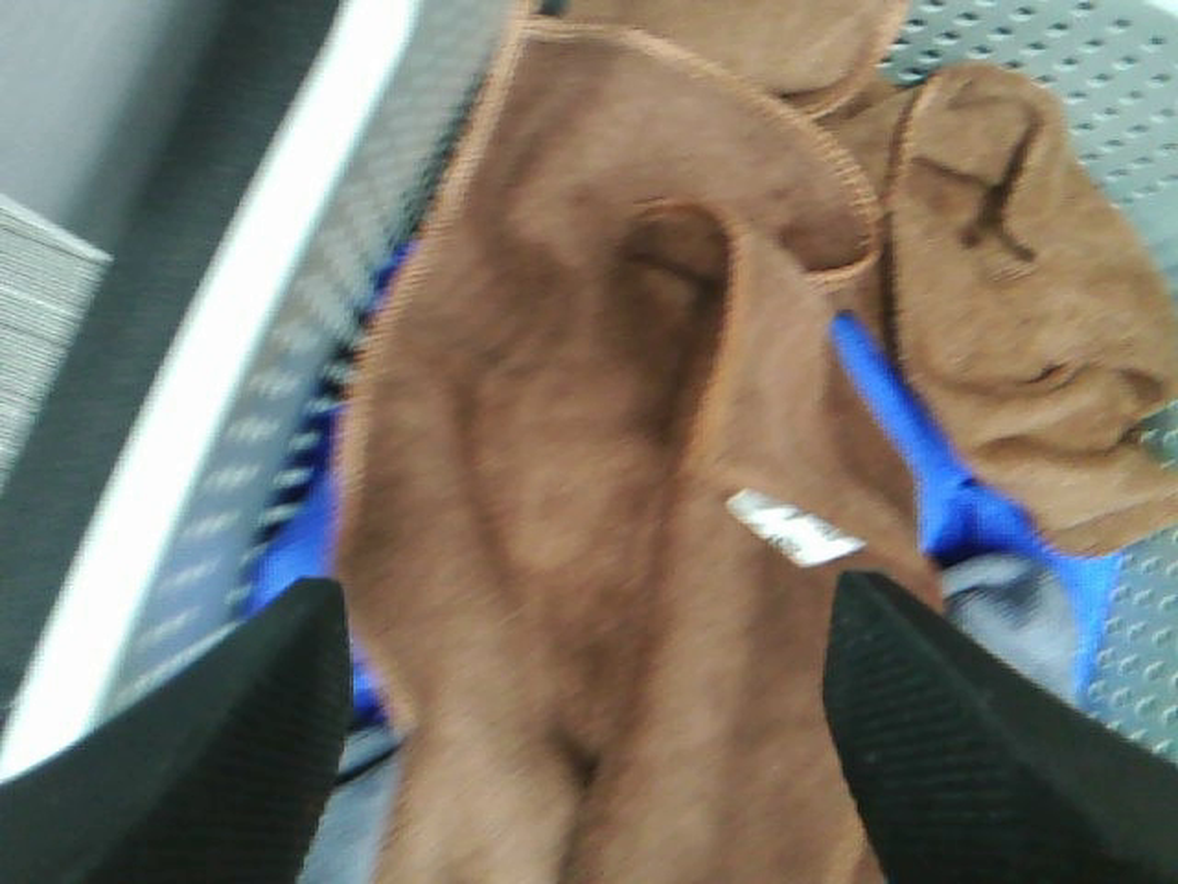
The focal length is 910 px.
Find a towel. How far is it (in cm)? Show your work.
Location: (589, 369)
Opposite edges: (341, 452), (893, 452)
Apparent size = 893 - 341 = 552 px
Actual size: about 14.4 cm
Distance = focal length * actual size / apparent size = 910 * 14.4 / 552 = 23.7 cm
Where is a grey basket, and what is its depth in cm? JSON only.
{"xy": [260, 407], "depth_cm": 18.4}
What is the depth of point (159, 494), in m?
0.160
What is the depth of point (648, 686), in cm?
21.6
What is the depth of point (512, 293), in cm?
23.6
